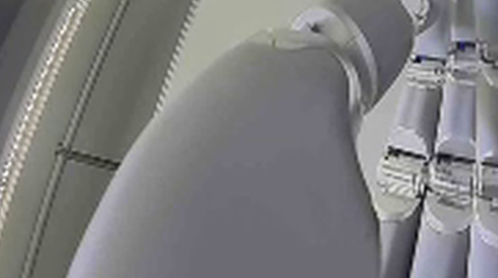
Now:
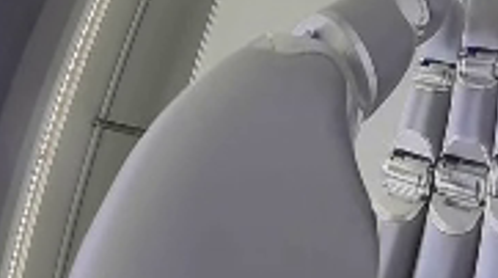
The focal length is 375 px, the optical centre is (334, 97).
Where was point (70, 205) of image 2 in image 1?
[32, 233]
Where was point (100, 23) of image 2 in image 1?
[67, 50]
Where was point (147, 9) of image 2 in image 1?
[114, 39]
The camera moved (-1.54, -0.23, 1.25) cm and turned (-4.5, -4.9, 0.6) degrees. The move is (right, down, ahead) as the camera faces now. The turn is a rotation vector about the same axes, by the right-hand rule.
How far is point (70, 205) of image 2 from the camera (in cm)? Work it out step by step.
In image 1: (32, 233)
Lens distortion: too large to triangulate
Depth by eye ≈ 123.8 cm
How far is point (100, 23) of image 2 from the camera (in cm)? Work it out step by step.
In image 1: (67, 50)
Lens distortion: too large to triangulate
Depth by eye ≈ 145.6 cm
